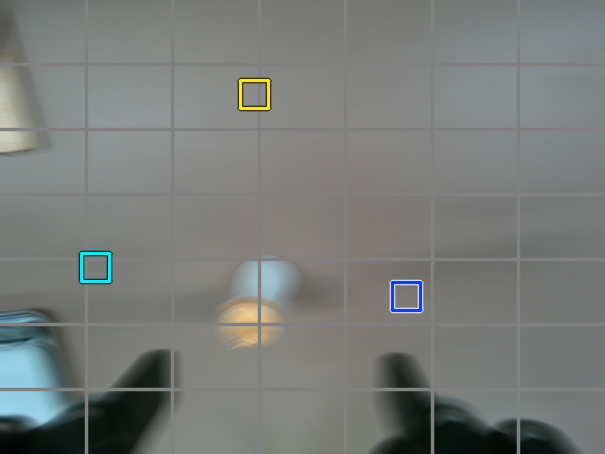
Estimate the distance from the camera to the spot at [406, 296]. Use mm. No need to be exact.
573mm

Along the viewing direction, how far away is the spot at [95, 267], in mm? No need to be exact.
579mm

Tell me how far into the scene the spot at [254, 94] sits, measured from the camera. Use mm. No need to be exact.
512mm

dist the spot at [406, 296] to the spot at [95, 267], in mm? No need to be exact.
497mm

